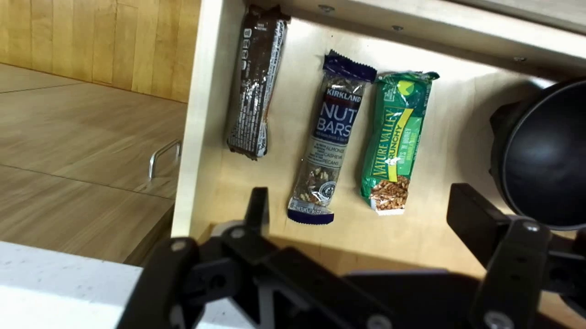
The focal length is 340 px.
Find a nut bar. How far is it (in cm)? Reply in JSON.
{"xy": [327, 148], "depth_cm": 30.1}
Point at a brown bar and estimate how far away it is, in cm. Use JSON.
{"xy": [257, 87], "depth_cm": 28.1}
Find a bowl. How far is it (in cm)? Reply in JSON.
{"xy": [549, 156], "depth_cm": 29.1}
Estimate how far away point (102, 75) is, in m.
1.004
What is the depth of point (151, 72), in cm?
99.7
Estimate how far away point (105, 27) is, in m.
0.975
